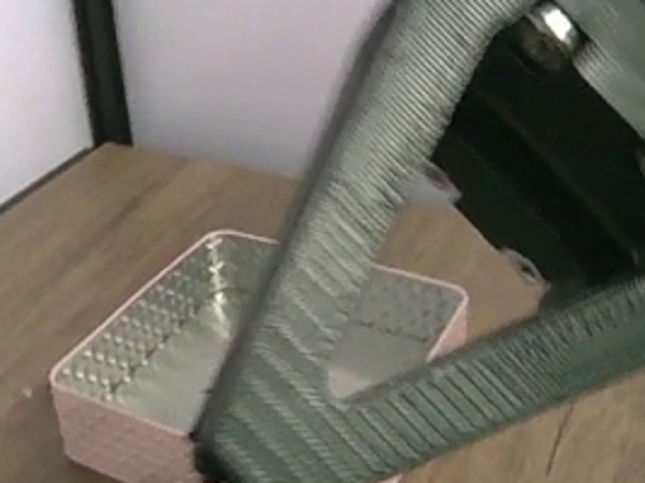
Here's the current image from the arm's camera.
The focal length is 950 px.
### Does the camera see the spot at column 361, row 341 at a greater distance than the spot at column 501, row 426? (Y/N)
Y

### What is the depth value of the spot at column 532, row 124?
12.6 centimeters

### Estimate the camera's range to the spot at column 119, row 177.
78.0 centimeters

### From the camera, how far is the spot at column 68, row 377?
49.3 centimeters

### Need depth of the spot at column 259, row 315 from the camera.
11.2 centimeters

### How far into the scene is the spot at column 163, row 10, counting from the camera?
81.5 centimeters

